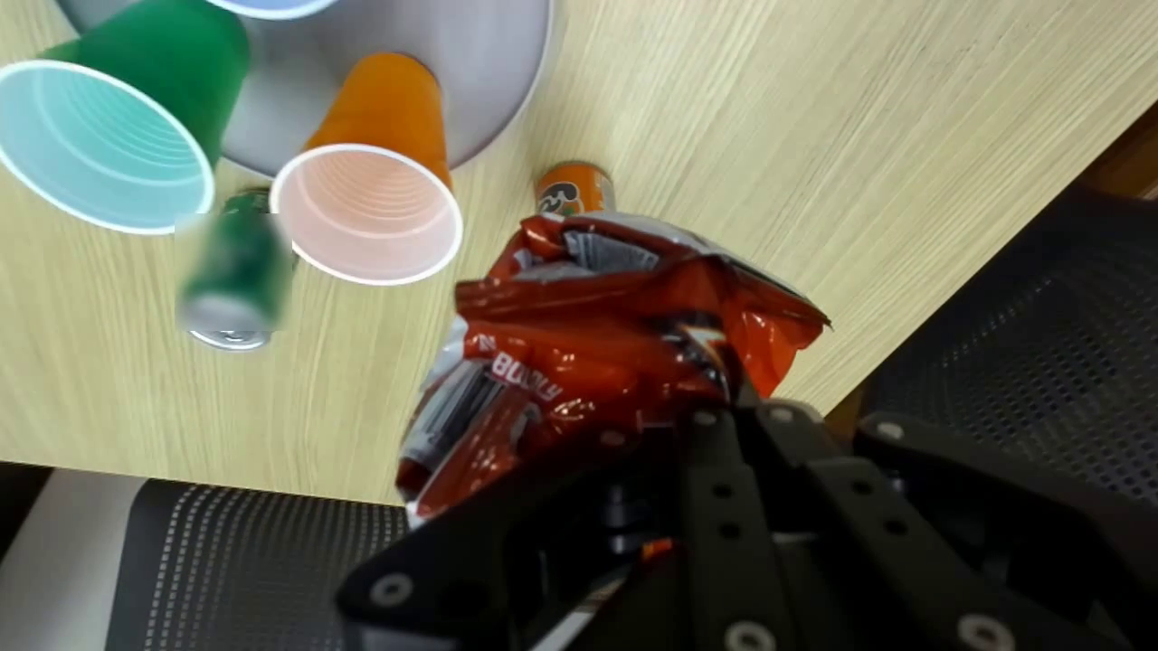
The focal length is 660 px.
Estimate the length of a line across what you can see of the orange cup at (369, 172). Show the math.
Physical span ~ 8.3 cm
Edge pixels: (272, 189), (446, 159)
Apparent span = sqrt((446 - 272)**2 + (189 - 159)**2) = 177 px
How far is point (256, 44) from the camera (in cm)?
39.3
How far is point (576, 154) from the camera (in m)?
0.453
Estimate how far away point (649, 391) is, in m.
0.137
